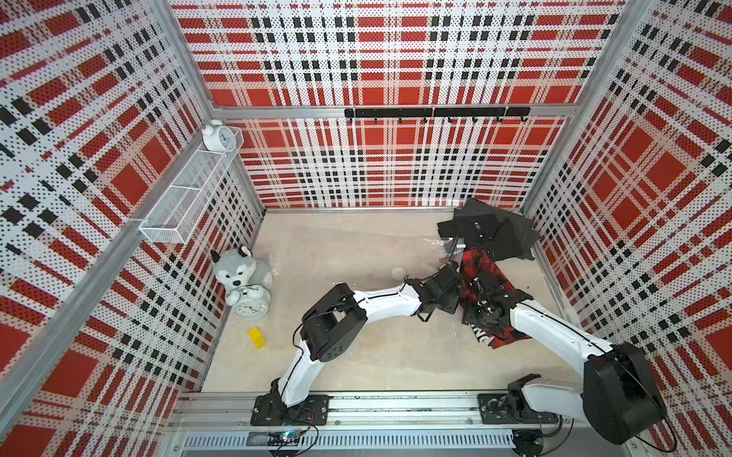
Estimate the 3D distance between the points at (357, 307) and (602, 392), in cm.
40.4
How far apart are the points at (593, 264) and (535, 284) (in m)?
0.18
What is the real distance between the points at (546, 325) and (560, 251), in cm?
63.6
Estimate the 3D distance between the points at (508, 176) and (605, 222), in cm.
41.0
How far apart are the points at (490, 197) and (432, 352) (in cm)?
73.3
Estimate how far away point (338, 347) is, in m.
0.51
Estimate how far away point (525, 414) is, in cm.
67.5
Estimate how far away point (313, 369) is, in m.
0.58
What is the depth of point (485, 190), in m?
1.23
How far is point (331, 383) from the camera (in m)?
0.80
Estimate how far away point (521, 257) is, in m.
1.07
